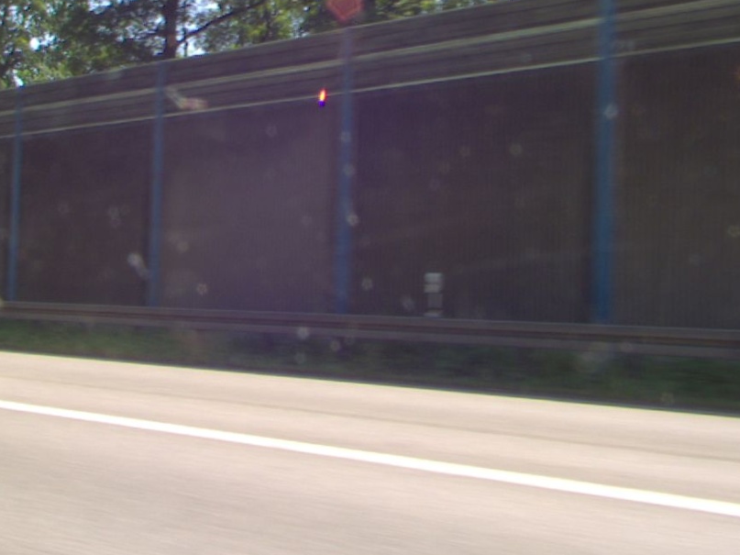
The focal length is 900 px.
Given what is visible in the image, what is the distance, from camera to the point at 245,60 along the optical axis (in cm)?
1513

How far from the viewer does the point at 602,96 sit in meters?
12.1

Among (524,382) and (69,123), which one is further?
(69,123)

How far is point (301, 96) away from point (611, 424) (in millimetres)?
7905

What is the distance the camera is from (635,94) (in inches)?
469

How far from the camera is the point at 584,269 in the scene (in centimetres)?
1219

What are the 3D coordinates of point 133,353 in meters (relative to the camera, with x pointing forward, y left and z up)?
(13.77, 3.70, -1.14)

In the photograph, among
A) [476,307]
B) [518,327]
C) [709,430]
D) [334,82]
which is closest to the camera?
[709,430]

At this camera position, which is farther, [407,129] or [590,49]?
[407,129]

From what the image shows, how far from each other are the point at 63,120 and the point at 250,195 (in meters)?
5.11

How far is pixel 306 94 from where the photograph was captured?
1450 centimetres

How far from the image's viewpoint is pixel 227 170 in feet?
50.0

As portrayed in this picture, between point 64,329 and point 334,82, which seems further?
point 64,329

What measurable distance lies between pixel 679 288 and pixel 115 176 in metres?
10.1

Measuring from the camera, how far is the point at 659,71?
38.6 feet

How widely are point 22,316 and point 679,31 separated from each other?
11557 mm

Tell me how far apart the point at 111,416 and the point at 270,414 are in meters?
1.55

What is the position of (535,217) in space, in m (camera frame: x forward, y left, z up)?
(12.52, -2.21, 0.78)

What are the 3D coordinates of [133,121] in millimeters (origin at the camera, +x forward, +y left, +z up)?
(16471, 4456, 2818)

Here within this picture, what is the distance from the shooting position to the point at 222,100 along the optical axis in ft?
50.5

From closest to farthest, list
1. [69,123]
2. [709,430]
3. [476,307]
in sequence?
[709,430] < [476,307] < [69,123]

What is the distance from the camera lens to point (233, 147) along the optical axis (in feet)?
49.8

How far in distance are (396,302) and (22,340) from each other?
272 inches
